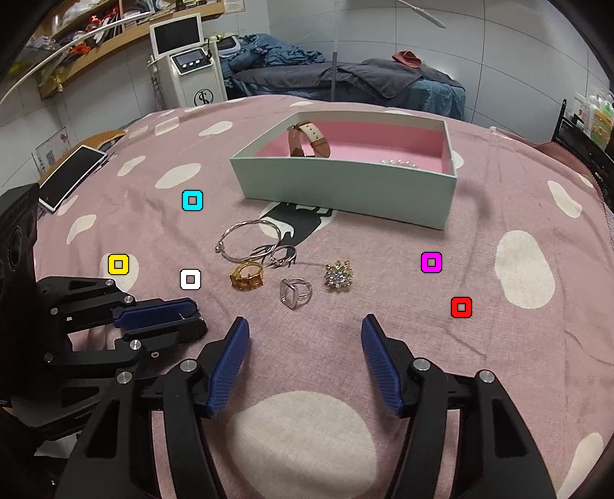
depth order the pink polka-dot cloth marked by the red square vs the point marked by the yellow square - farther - The point marked by the yellow square.
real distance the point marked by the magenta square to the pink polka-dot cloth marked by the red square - 3.9 centimetres.
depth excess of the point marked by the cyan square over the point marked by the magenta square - 9.1 centimetres.
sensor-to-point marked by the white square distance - 16.7 centimetres.
